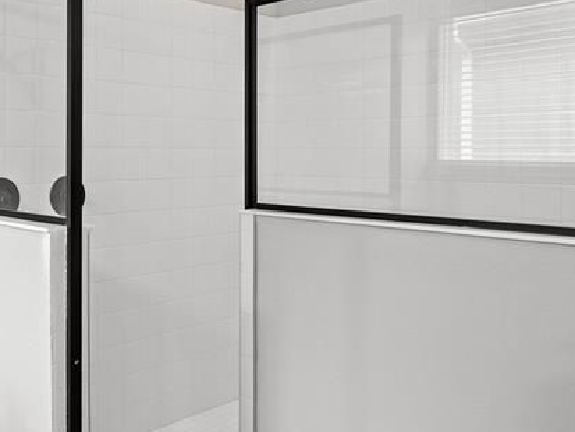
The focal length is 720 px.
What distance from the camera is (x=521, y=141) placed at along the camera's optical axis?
216cm

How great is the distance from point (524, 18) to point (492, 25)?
0.09 metres

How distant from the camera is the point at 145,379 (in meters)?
3.12

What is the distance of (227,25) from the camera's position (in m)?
3.34

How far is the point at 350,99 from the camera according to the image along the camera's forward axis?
2.32 m

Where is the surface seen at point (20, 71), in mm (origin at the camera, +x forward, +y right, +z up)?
(1885, -738, 398)

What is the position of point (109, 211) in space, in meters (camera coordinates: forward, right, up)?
(2.90, -0.73, 0.02)

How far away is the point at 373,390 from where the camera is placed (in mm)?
2241

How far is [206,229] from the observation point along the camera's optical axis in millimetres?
3347

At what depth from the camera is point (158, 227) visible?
3.10 m

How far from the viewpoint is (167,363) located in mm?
3213

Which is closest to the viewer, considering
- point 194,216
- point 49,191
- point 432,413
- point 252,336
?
point 49,191

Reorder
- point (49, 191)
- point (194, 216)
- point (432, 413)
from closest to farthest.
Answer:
point (49, 191) < point (432, 413) < point (194, 216)

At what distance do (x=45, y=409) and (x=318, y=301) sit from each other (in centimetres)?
91

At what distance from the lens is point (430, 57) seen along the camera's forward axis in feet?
7.16

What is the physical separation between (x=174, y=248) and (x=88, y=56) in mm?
938

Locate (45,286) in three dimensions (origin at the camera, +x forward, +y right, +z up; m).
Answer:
(1.80, -0.62, -0.18)

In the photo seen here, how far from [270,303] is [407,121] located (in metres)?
0.75

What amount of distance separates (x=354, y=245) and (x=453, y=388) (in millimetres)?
466

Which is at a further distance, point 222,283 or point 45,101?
point 222,283

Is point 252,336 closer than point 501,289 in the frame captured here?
No

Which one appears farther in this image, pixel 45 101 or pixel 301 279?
pixel 301 279

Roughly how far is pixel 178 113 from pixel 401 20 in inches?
49.8
